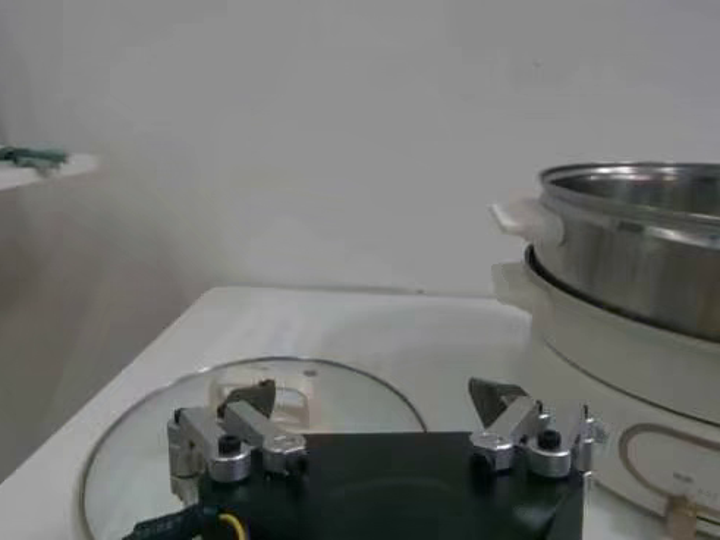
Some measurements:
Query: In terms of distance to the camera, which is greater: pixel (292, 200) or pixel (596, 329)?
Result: pixel (292, 200)
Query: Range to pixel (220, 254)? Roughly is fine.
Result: 30 in
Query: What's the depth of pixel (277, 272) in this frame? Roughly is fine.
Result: 30 in
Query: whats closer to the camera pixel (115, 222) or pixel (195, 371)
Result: pixel (195, 371)
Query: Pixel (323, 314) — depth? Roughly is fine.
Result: 26 in
